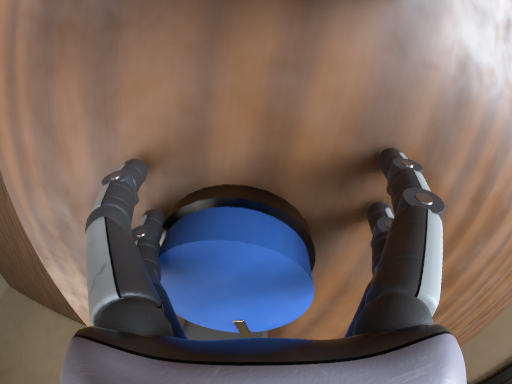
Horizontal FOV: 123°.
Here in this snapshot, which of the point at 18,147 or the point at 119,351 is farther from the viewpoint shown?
the point at 18,147

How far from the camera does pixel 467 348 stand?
1067mm

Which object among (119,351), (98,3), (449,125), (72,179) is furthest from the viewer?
(72,179)

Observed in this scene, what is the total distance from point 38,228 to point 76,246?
0.183 feet

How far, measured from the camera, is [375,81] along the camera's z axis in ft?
0.34

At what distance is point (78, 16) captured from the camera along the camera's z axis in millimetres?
82

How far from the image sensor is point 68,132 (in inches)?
4.75

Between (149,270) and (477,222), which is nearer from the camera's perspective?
(149,270)

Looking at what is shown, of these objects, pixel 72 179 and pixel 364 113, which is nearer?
pixel 364 113

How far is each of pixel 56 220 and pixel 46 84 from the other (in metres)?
0.12

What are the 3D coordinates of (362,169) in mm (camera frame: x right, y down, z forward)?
(63, -13, 131)

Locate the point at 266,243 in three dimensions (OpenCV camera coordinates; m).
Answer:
(0.005, 0.024, 0.111)

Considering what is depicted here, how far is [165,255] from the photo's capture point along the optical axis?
113 millimetres

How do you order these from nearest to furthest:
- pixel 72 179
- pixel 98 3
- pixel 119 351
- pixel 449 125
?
pixel 119 351
pixel 98 3
pixel 449 125
pixel 72 179

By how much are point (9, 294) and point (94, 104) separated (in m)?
4.57

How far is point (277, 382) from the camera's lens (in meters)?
0.02

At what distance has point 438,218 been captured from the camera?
0.06 m

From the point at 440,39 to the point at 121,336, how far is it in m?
0.18

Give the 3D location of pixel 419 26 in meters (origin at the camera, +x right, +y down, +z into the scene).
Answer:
(0.087, -0.088, 0.084)

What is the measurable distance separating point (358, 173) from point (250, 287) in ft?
0.29

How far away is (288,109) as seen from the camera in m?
0.12

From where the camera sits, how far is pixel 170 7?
8.7 centimetres

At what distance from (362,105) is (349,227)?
0.08 m
